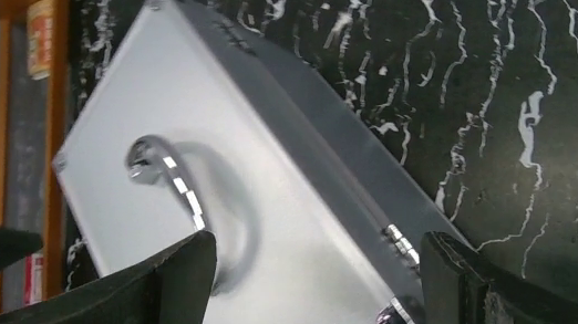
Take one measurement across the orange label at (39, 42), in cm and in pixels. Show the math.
Actual size: about 11.3 cm
Endpoints: (39, 1), (39, 79)
Apparent size = 79 - 1 = 78 px
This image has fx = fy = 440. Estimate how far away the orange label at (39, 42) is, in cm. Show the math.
Depth = focal length * actual size / apparent size = 440 * 11.3 / 78 = 63.7 cm
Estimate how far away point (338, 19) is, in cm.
38.5
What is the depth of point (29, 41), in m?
0.651
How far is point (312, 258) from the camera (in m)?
0.194
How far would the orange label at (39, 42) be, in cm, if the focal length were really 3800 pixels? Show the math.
Depth = focal length * actual size / apparent size = 3800 * 11.3 / 78 = 550.5 cm
